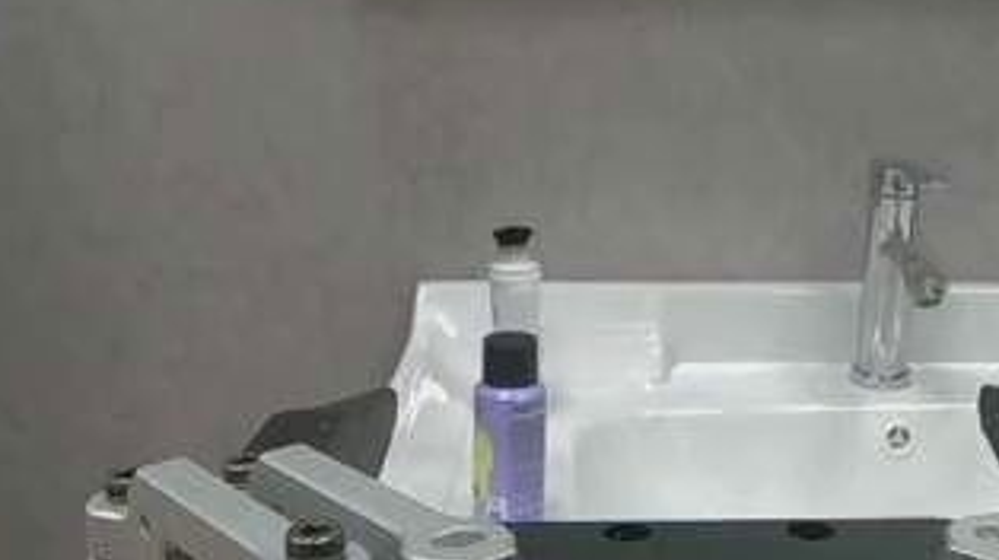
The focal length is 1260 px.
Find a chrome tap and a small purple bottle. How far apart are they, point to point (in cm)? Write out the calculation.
Chrome tap: pixel (898, 275), depth ≈ 104.4 cm
Small purple bottle: pixel (510, 402), depth ≈ 74.5 cm
Gap across the image ≈ 29.8 cm
Depth gap = 104.4 − 74.5 = 29.9 cm
Straight-line distance = √(gap across the image² + depth gap²) = √(29.8² + 29.9²) = 42.2 cm
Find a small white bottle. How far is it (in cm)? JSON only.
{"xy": [510, 275], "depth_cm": 94.3}
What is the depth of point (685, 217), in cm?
111.4
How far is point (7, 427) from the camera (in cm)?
112.4
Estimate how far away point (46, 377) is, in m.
1.118
